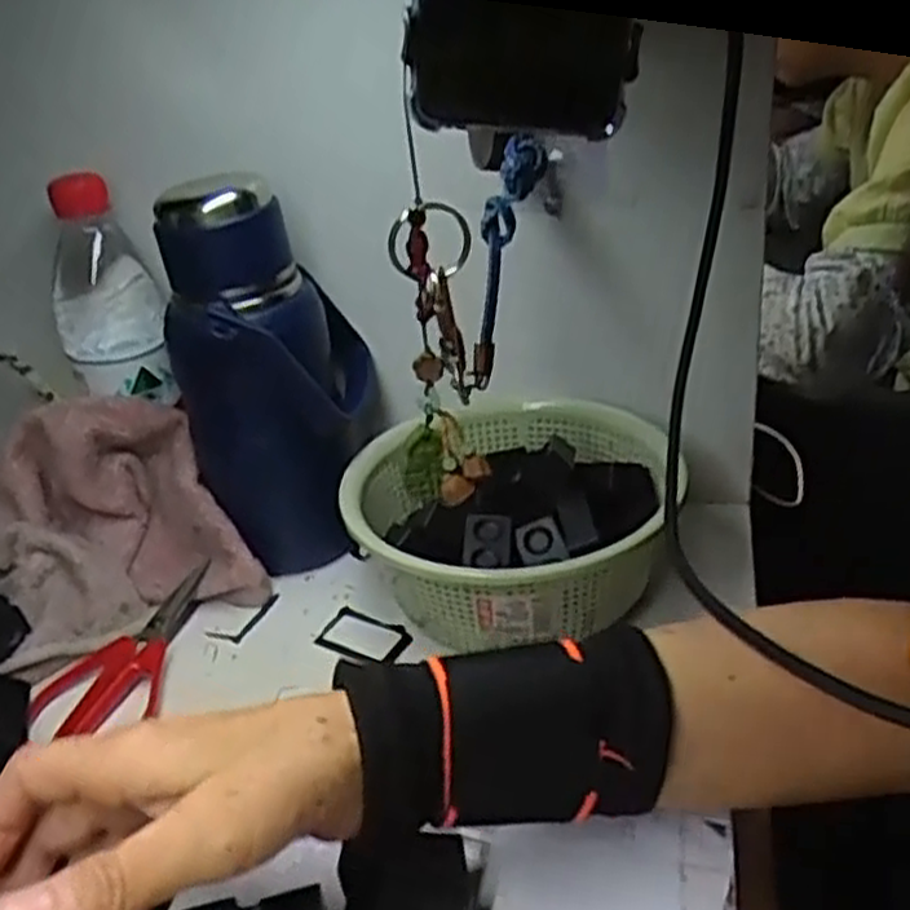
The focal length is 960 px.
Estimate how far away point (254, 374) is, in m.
0.500
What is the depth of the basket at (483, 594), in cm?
52.2
